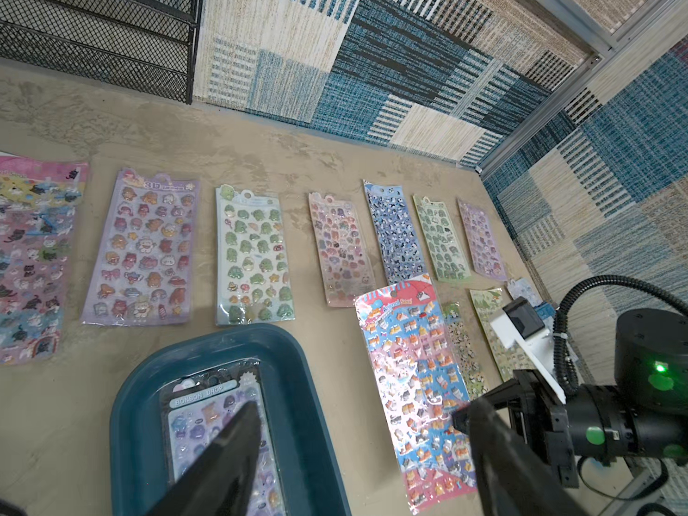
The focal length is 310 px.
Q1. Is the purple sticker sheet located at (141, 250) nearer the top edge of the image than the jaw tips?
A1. Yes.

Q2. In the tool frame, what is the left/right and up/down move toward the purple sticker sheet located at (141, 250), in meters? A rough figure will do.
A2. The gripper should go 0.26 m left and 0.09 m down.

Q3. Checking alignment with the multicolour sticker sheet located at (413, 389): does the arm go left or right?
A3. That's right.

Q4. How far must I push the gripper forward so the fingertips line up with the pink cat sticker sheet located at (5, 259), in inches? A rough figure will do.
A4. Looks like 8 in.

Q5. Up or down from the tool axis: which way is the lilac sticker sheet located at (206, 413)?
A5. In the end effector's frame, the vertical direction toward the lilac sticker sheet located at (206, 413) is down.

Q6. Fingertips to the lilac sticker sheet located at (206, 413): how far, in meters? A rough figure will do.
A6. It measures 0.30 m.

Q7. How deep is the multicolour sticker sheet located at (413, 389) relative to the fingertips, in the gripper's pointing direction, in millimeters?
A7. Still 178 mm.

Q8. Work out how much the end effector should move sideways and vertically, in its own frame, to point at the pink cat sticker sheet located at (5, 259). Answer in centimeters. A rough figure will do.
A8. It's 35 cm left and 7 cm down.

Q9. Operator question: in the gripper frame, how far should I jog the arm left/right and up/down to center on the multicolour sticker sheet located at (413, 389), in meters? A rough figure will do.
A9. Move 0.05 m right and 0.22 m down.

